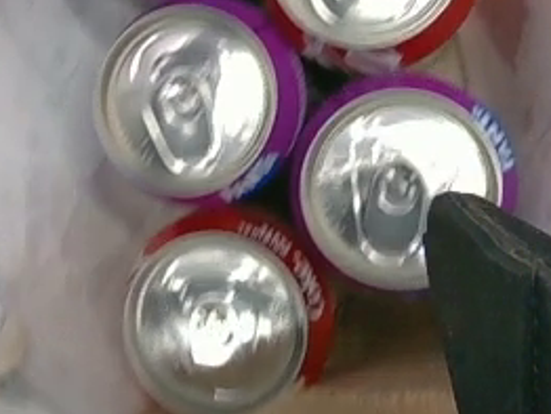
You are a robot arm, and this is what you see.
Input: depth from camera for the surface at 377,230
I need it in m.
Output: 0.230 m
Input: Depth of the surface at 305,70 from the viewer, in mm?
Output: 247 mm
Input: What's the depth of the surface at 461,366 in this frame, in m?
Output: 0.135 m
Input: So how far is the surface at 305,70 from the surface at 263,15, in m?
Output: 0.022 m
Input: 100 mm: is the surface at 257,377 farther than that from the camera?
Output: Yes
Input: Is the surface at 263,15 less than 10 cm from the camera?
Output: No
